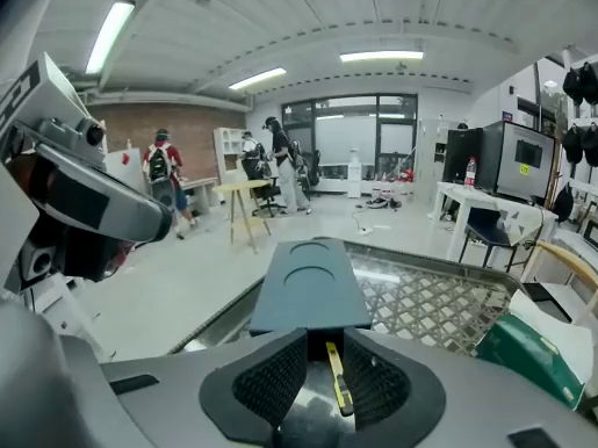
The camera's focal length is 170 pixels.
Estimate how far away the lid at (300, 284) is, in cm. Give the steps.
Actual span ≈ 14.9 cm
Edges: (261, 287), (357, 282)
Span in pixels = √((357 − 261)² + (287 − 282)²) = 96 px
Depth = focal length × actual span / span in pixels = 170 × 14.9 / 96 = 26.4 cm
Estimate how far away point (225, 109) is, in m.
3.52
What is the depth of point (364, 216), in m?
2.83
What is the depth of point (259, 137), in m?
4.36
